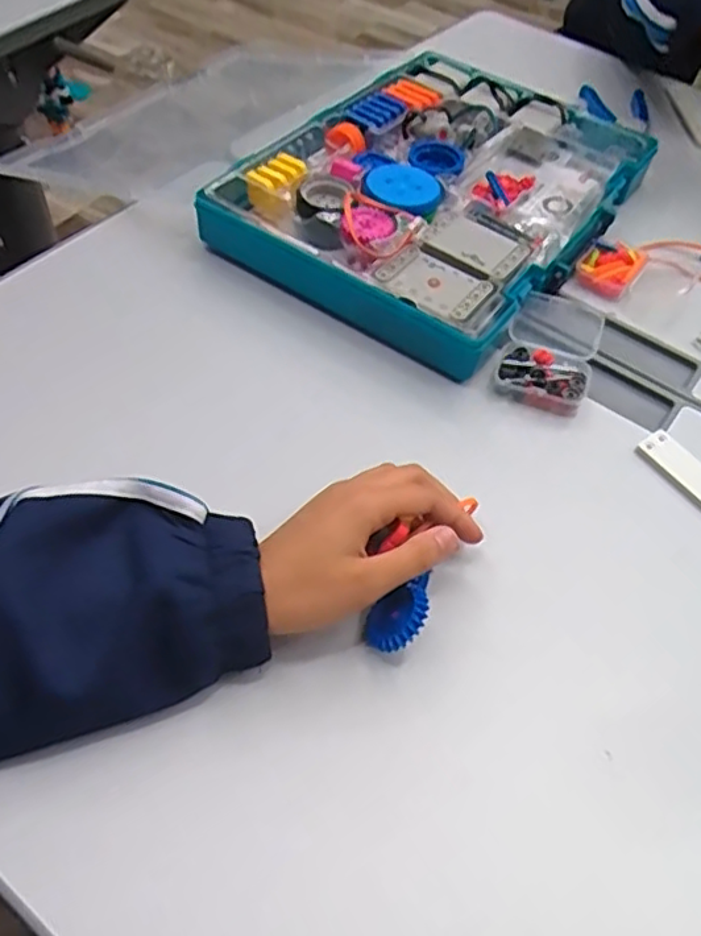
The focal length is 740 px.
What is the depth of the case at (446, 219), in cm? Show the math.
Edges: (197, 225), (657, 146)
Real size ≈ 39.6 cm
Apparent size = sqrt((657 - 197)^2 + (225 - 146)^2) = 467 px
Distance from the camera = focal length * real size / apparent size = 740 * 39.6 / 467 = 62.7 cm
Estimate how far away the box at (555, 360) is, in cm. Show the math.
Edges: (565, 298), (532, 405)
Real size ≈ 8.1 cm
Apparent size = sqrt((565 - 532)^2 + (405 - 298)^2) = 112 px
Distance from the camera = focal length * real size / apparent size = 740 * 8.1 / 112 = 53.5 cm
